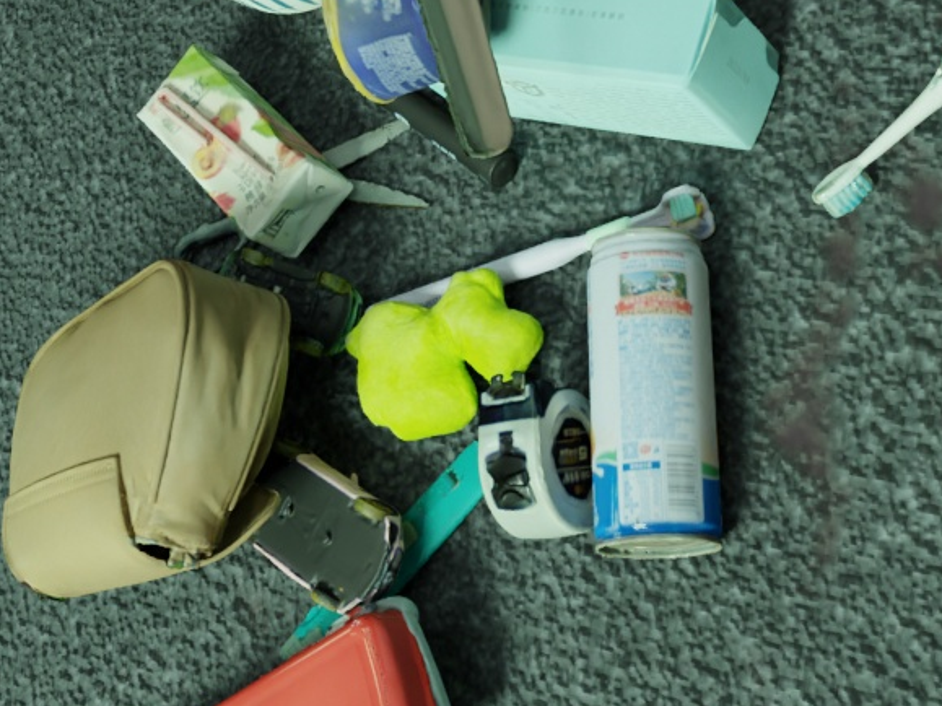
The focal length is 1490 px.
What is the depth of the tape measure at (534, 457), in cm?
64.5
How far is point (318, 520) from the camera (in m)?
0.70
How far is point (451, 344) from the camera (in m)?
0.69
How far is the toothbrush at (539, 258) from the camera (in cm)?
70.8
